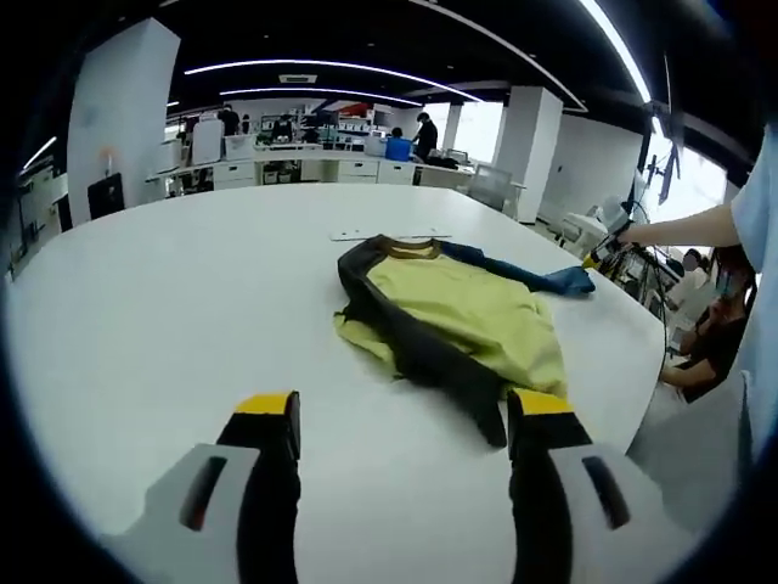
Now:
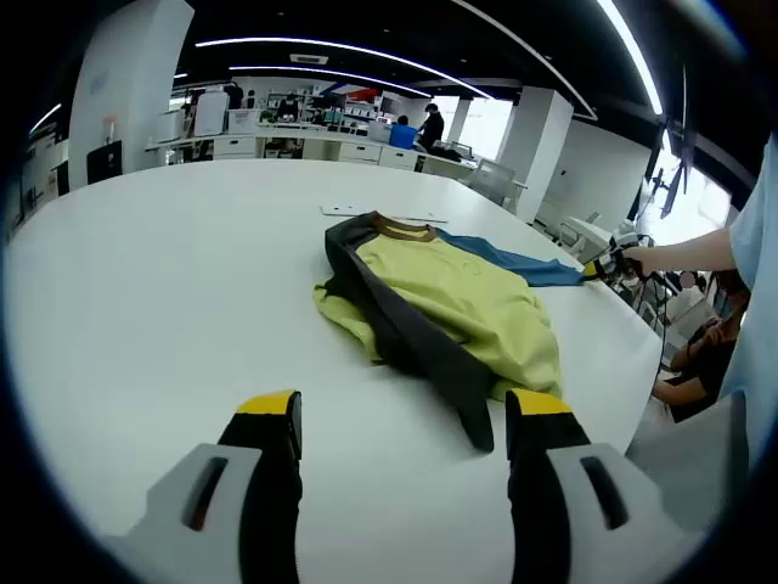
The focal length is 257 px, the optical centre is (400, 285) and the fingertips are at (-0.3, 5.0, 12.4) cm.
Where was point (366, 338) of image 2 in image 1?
[387, 357]
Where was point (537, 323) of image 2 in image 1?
[540, 328]
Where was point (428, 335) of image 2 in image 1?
[439, 349]
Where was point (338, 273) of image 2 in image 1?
[353, 298]
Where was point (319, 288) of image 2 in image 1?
[337, 315]
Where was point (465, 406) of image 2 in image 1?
[478, 410]
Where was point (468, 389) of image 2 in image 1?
[480, 395]
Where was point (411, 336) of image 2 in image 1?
[424, 351]
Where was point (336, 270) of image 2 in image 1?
[351, 296]
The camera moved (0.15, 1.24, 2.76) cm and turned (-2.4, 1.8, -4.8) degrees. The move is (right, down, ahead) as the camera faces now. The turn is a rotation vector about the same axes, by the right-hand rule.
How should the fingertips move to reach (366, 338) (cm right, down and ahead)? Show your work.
Match in image 1: (387, 357)
Lens distortion: small
Without the rotation = (387, 357) rotated by (2.4, -1.8, 4.8) degrees = (374, 344)
Parallax in x = 374 - 366 = 8 px, too small to triangulate
Estimated depth ~ 22.3 cm
Right of the camera ~ -3.1 cm
Down from the camera ~ 4.7 cm
Offset = (right, down, depth) - fingertips = (-3.1, 4.7, 22.3) - (-0.3, 5.0, 12.4) = (-2.8, -0.3, 9.9) cm
Between the fingers? no
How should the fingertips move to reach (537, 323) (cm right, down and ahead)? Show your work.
Match in image 1: (540, 328)
Lens distortion: too large to triangulate
Estimated depth ~ 26.3 cm
Right of the camera ~ 15.7 cm
Down from the camera ~ 4.3 cm
Offset = (right, down, depth) - fingertips = (15.7, 4.3, 26.3) - (-0.3, 5.0, 12.4) = (16.0, -0.7, 13.9) cm
Between the fingers? no
